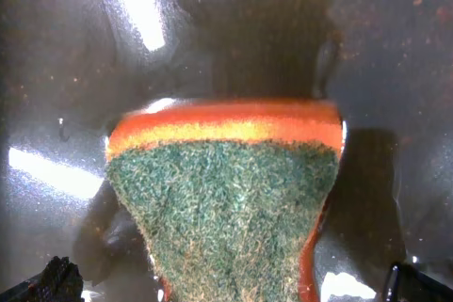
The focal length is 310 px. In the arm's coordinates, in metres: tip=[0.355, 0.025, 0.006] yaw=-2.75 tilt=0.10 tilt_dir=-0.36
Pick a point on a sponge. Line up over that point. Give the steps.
Sponge: at (222, 169)
Going straight down, the gripper lands at: (229, 278)
Offset right in the picture ≈ -0.001 m
Offset up in the picture ≈ 0.038 m
Picture right, in the arm's axes = (cos(yaw), sin(yaw)) = (cos(-2.75), sin(-2.75)) = (-0.924, -0.382)
Picture up, in the arm's axes = (-sin(yaw), cos(yaw)) = (0.382, -0.924)
Move = offset right * picture right + offset up * picture up = -0.001 * (-0.924, -0.382) + 0.038 * (0.382, -0.924) = (0.015, -0.035) m
Target = tip + move = (0.355, 0.025) + (0.015, -0.035) = (0.370, -0.010) m
Length of the move = sqrt(0.015^2 + (-0.035)^2) = 0.038 m
Lined up to begin with (within 0.02 m)? 0.038 >= 0.02, so no
